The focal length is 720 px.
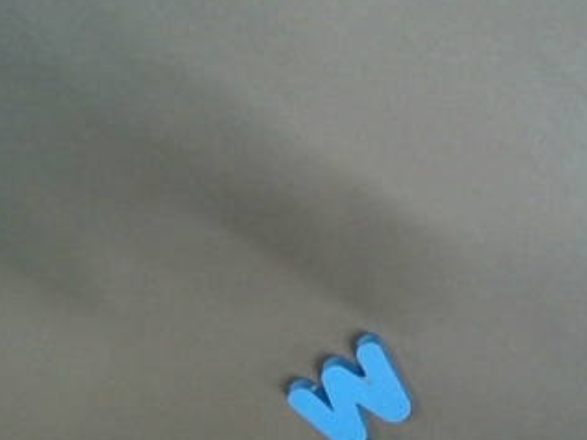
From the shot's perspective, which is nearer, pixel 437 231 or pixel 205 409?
pixel 437 231

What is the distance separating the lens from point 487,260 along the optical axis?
237 mm

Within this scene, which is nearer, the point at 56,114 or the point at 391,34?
the point at 391,34

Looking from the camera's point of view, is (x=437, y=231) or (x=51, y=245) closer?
(x=437, y=231)

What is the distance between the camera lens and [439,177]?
0.233 metres

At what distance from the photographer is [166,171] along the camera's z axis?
246 millimetres

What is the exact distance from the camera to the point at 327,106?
9.16 inches

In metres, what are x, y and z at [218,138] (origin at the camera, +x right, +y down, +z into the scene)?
(-0.023, -0.026, 0.241)

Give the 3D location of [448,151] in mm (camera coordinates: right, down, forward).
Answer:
(50, -22, 230)

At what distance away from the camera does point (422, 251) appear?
24.0 cm

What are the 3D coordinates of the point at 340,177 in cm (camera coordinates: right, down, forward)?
(1.6, -1.4, 23.8)

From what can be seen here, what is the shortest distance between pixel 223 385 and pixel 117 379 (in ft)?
0.123

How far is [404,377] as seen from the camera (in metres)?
0.252

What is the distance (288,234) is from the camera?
245 millimetres

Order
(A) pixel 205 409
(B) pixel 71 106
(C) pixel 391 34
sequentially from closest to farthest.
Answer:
(C) pixel 391 34 < (B) pixel 71 106 < (A) pixel 205 409

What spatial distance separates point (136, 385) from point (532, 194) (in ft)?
0.507

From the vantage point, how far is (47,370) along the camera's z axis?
271 mm

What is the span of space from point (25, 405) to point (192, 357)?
0.065 meters

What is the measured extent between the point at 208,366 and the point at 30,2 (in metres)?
0.130

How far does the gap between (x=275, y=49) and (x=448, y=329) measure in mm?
110

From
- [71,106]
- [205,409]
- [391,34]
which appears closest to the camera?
[391,34]

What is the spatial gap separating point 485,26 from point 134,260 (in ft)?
0.456

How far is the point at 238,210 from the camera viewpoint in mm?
246
